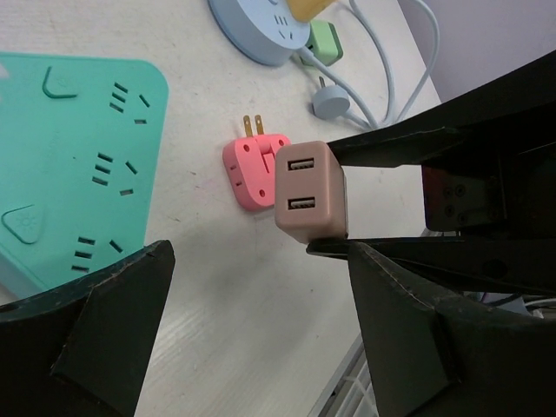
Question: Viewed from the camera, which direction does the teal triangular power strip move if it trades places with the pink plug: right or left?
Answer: Right.

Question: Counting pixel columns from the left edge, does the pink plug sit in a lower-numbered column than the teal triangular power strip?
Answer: No.

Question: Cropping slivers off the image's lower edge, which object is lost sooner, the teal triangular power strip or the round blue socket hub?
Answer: The teal triangular power strip.

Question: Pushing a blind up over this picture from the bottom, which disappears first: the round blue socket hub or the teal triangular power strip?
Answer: The teal triangular power strip.

